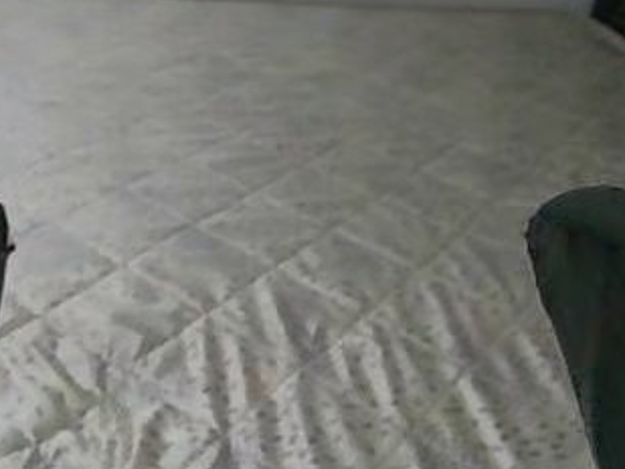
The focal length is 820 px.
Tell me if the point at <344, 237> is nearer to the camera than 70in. yes
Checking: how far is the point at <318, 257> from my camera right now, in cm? 78.1cm
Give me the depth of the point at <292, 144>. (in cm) 95.6cm
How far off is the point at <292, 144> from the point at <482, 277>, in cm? 28.1cm
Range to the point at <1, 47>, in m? 1.061m
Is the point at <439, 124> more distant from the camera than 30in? yes
